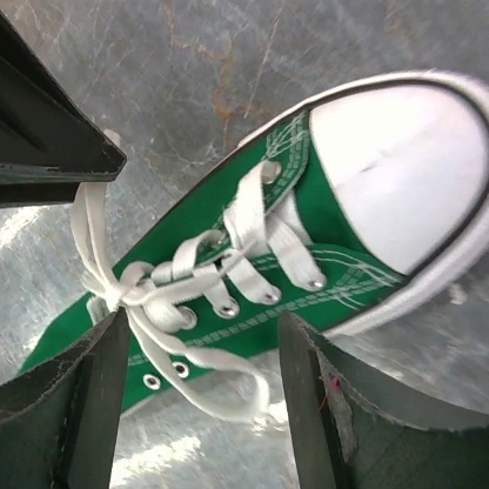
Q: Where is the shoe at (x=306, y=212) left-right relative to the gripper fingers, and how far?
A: Right by 3.7 cm
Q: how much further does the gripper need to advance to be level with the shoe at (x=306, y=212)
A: About 4.1 cm
